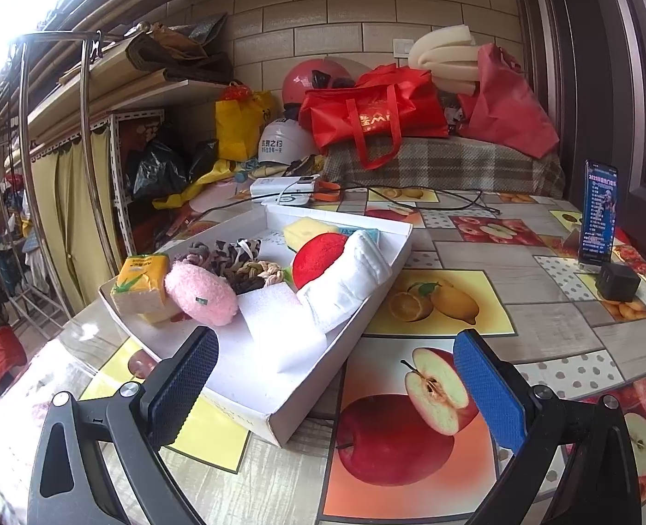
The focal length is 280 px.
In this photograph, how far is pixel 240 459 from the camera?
0.14m

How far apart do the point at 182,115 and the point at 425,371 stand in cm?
133.3

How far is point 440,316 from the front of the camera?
0.25 meters

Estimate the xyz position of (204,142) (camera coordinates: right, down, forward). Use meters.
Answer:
(-0.427, -0.423, 0.888)

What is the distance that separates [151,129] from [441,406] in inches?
49.86

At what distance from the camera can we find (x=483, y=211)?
51.6 cm

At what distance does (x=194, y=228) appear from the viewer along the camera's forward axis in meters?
0.47

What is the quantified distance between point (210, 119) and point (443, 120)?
0.94 meters

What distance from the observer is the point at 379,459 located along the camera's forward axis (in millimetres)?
139

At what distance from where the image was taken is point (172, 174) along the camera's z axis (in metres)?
0.86

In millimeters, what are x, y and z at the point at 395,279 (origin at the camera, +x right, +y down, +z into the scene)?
(81, 19, 313)

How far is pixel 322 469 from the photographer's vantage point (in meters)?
0.14

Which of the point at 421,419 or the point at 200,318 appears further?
the point at 200,318

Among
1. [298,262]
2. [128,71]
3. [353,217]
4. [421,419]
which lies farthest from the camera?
[128,71]

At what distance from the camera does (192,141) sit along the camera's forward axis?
1100 mm

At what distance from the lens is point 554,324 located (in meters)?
0.21

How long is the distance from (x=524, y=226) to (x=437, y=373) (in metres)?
0.41

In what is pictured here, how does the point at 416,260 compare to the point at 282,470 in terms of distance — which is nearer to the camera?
the point at 282,470

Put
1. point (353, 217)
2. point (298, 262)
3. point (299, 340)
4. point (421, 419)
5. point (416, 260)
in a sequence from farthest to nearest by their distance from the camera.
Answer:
1. point (353, 217)
2. point (416, 260)
3. point (298, 262)
4. point (299, 340)
5. point (421, 419)

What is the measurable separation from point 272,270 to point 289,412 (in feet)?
0.56

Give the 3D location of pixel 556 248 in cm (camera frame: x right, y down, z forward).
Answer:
(38.9, -2.0, 35.7)

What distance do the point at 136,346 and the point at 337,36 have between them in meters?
1.17

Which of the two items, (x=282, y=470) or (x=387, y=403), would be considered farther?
(x=387, y=403)
